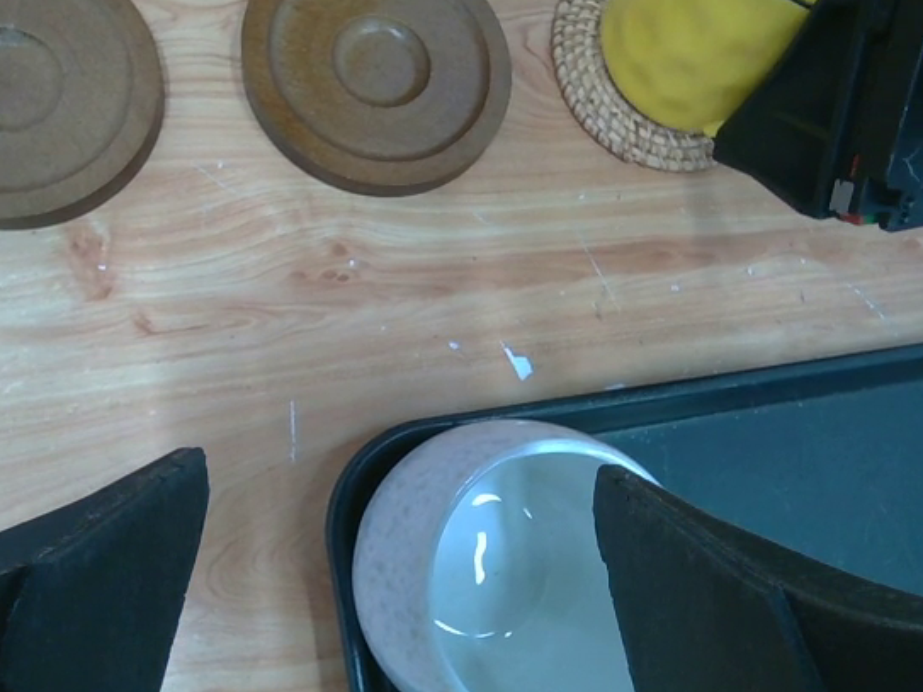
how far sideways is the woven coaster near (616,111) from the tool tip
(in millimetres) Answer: 90 to the right
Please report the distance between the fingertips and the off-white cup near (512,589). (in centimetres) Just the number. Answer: 12
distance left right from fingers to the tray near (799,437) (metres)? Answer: 0.17 to the right
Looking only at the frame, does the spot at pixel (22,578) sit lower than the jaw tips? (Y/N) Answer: Y.
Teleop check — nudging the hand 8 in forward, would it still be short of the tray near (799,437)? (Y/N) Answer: N.
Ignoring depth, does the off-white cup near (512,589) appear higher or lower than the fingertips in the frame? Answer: Lower.
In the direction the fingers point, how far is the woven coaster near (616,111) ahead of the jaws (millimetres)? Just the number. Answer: 198
